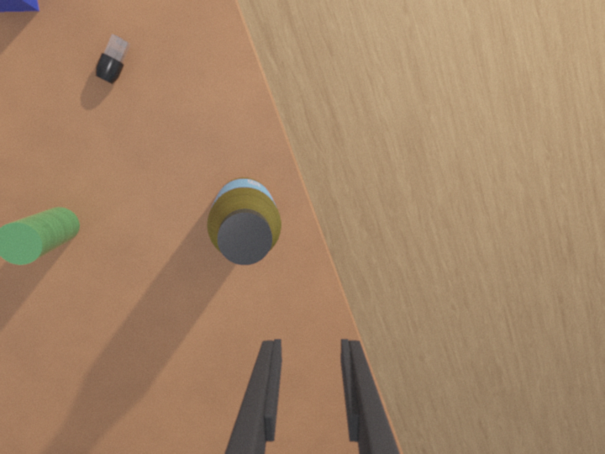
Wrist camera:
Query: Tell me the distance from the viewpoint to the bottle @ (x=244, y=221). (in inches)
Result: 8.3
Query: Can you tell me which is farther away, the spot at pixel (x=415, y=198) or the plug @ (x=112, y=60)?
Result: spot at pixel (x=415, y=198)
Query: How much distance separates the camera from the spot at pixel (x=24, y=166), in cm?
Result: 29.6
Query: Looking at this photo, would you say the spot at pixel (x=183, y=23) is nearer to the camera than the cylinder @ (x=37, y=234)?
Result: no
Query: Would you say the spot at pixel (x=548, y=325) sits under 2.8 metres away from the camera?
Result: yes
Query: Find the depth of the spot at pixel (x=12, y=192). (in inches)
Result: 11.8
